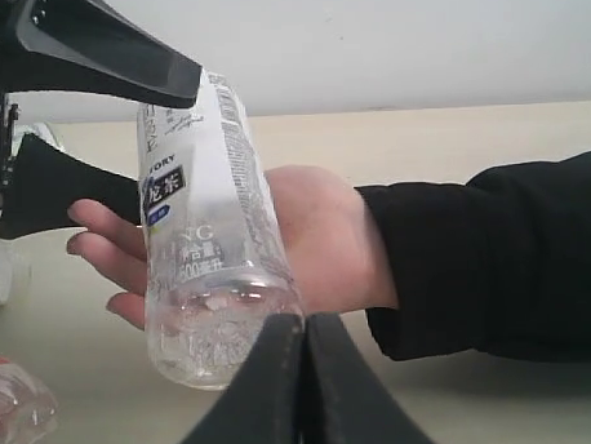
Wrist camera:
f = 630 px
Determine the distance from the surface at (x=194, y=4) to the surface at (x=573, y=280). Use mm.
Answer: 463
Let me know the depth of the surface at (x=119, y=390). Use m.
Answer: 0.375
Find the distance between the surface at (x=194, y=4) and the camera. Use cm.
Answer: 62.3
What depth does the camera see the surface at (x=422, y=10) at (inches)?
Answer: 25.5
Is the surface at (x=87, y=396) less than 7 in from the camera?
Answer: no
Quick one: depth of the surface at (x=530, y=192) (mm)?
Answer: 311
